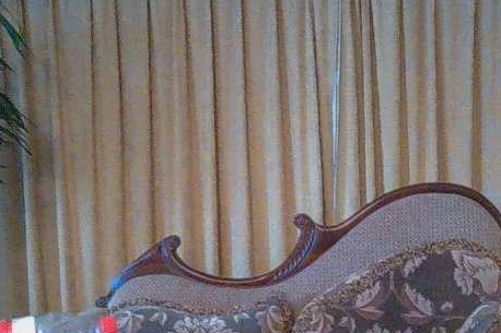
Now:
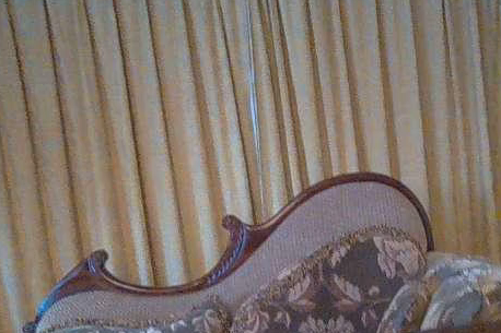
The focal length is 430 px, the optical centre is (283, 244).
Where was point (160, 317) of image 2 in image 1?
[224, 307]
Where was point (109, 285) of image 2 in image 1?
[179, 270]
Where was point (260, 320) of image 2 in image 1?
[324, 322]
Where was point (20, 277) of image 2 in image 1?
[97, 255]
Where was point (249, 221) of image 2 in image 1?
[321, 221]
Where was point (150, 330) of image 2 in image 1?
[214, 318]
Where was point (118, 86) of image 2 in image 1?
[206, 81]
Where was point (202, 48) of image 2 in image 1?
[291, 48]
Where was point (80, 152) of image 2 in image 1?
[164, 141]
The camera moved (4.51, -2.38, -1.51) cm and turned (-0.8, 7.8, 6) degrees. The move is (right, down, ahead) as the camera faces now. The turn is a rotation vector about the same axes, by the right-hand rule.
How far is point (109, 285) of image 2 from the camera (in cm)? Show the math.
In image 1: (179, 270)
Lens distortion: small
Corrected for the turn = (179, 270) rotated by (0.8, -7.8, -6) degrees = (118, 279)
Disparity in x = 118 - 109 = 9 px, too small to triangulate
Estimated depth: about 175.0 cm
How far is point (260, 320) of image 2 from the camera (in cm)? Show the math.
In image 1: (324, 322)
Lens distortion: small
Corrected for the turn = (324, 322) rotated by (0.8, -7.8, -6) degrees = (273, 314)
Disparity in x = 273 - 260 = 13 px
Pixels from centre = 273 - 283 = -10 px
Depth = (focal length * move right - pixels from centre * move ahead) / disparity = (430 * 4.51 - (-10) * (-1.51)) / 13 = (1939.3 - 15.1) / 13 = 1924.2 / 13 = 148.0 cm
